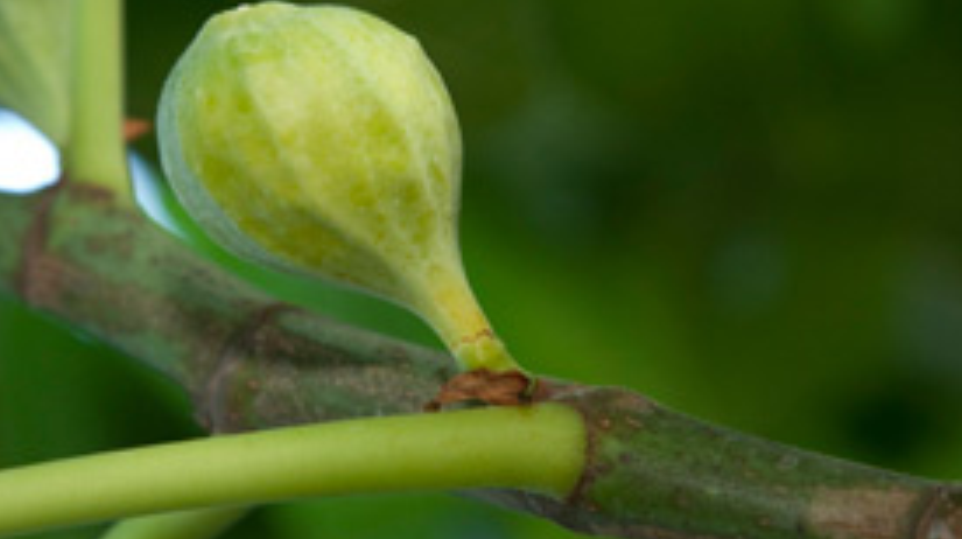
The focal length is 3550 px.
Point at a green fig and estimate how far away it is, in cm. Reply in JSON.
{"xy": [327, 159], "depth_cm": 31.9}
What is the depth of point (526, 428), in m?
0.301
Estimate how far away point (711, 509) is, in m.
0.303
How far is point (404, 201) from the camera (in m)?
0.322
